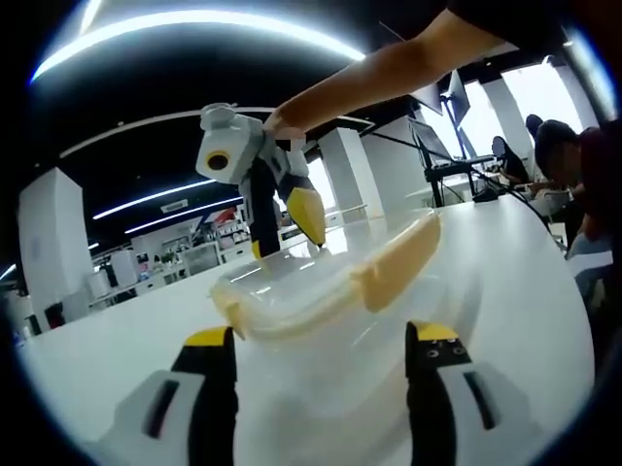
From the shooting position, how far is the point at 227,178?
0.24 m

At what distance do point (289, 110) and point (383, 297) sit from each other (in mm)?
256

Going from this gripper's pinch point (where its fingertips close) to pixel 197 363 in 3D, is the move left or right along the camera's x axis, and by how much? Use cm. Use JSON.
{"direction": "left", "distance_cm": 4.7}

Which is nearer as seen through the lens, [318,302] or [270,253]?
[318,302]

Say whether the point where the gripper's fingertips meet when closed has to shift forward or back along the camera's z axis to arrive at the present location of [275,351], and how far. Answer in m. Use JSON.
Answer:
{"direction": "forward", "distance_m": 0.046}

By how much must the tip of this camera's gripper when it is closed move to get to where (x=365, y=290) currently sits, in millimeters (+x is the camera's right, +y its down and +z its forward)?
(27, -22, -30)

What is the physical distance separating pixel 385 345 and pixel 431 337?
0.233ft

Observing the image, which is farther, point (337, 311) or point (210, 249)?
point (210, 249)

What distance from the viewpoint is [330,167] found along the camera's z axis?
15.903 feet

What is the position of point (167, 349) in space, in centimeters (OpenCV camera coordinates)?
(-20.7, 16.5, 19.5)

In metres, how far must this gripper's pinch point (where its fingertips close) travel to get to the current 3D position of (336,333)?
0.07

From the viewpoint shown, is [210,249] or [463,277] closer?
[463,277]

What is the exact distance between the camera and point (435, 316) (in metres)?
0.14

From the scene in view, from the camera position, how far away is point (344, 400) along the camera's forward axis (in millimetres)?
94

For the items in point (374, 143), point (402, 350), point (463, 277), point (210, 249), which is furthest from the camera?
point (374, 143)

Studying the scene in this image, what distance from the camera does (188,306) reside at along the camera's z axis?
15.62 inches

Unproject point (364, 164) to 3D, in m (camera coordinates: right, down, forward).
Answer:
(1.197, -1.640, 4.707)

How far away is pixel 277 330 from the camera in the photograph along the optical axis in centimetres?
7.9

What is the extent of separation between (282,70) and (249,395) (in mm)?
3151

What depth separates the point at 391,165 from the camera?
470.7cm

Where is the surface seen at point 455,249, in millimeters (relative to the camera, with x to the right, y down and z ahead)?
(212, 27, 259)

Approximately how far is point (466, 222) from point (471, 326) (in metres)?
0.34

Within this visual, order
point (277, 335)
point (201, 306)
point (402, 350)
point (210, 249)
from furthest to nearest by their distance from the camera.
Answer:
1. point (210, 249)
2. point (201, 306)
3. point (402, 350)
4. point (277, 335)

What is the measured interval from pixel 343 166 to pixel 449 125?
2742mm

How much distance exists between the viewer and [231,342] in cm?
9.1

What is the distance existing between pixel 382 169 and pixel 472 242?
16.844 ft

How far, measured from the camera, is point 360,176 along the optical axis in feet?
14.92
